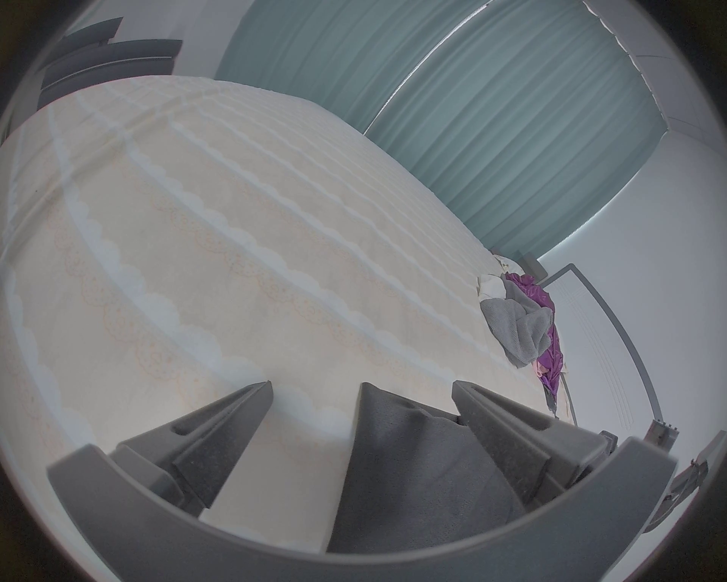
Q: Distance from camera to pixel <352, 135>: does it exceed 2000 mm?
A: Nope.
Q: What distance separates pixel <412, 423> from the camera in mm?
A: 112 mm.
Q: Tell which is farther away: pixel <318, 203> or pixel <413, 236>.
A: Pixel <413, 236>.
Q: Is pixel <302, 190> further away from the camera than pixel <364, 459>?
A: Yep.
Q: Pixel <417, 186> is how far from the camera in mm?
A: 782 mm.
